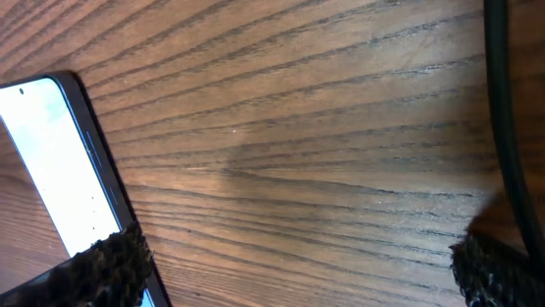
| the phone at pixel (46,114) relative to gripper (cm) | left 13.3, then up 1.2, then forward 7.3 |
